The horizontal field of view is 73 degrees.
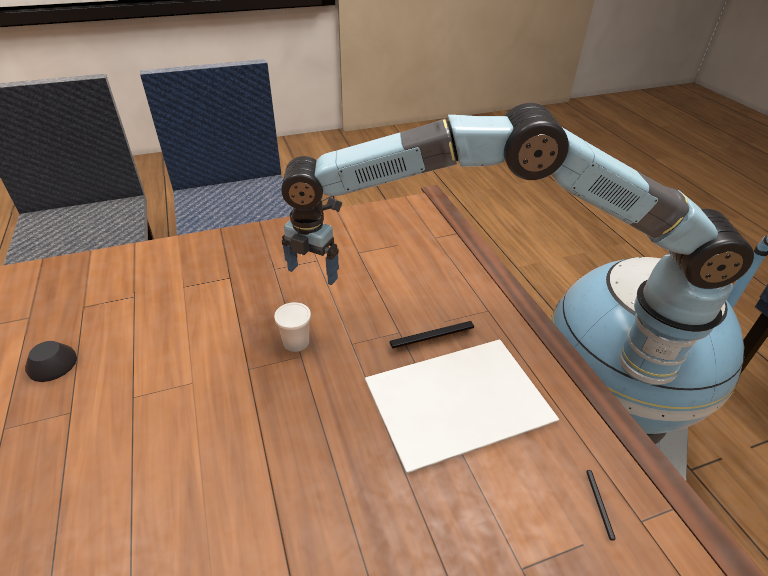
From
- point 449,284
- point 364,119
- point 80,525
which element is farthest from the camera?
point 364,119

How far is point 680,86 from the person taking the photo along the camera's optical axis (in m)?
4.728

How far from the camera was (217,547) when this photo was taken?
2.853 feet

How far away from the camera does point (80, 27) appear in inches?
118.11

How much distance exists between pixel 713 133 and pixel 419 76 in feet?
7.518

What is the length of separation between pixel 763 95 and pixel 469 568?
493.6cm

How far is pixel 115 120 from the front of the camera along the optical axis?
2029mm

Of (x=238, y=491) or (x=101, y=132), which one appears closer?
(x=238, y=491)

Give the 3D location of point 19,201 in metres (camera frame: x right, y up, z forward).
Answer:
(-1.470, 0.349, 2.098)

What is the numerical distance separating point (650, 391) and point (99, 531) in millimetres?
1295

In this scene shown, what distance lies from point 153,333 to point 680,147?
3.880m

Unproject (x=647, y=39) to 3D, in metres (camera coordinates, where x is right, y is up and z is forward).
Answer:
(2.202, 2.076, 4.348)

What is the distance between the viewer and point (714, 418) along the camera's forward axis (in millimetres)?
2004

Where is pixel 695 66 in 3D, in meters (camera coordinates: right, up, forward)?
(2.814, 2.001, 4.701)

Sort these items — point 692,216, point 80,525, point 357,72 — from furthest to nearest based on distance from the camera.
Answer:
1. point 357,72
2. point 692,216
3. point 80,525

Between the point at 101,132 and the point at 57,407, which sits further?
the point at 101,132

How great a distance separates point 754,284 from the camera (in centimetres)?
261.8

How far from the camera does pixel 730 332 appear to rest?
4.550ft

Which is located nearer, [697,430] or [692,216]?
[692,216]

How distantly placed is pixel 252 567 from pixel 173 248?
0.943 m

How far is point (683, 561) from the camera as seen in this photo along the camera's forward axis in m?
0.865

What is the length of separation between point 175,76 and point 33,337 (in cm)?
121.5

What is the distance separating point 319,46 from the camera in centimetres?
350.6
